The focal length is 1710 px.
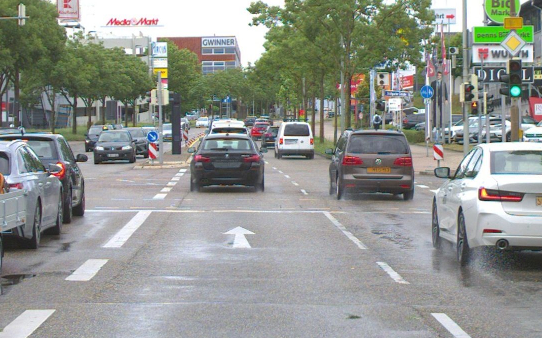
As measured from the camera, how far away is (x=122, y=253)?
2166 centimetres

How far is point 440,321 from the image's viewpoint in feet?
45.8

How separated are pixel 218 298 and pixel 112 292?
1.15 m

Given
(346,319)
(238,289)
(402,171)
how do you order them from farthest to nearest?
1. (402,171)
2. (238,289)
3. (346,319)

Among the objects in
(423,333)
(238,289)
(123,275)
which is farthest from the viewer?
(123,275)

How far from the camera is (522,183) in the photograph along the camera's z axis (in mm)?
18701

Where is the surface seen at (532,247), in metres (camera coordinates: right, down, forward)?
(2.84, 0.85, 18.59)

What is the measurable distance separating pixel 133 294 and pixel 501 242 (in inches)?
179

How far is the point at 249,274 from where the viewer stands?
725 inches

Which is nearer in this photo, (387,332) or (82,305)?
(387,332)

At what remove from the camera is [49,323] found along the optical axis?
1361 centimetres

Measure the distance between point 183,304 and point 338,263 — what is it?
5.19 metres

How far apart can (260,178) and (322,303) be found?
2607cm

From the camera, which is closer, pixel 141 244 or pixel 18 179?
pixel 18 179

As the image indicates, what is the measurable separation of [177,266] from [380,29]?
60867 millimetres

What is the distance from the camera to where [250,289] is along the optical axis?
16.9 meters

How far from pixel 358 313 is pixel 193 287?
2.89 metres

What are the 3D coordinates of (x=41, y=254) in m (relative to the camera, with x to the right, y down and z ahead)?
(-2.88, 1.07, 21.52)

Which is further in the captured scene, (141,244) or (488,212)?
(141,244)

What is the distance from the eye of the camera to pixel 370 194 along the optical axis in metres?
38.3

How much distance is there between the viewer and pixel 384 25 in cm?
7975

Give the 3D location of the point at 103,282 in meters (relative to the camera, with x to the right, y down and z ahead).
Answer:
(-1.70, 1.15, 17.39)

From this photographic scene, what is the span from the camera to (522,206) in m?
18.7
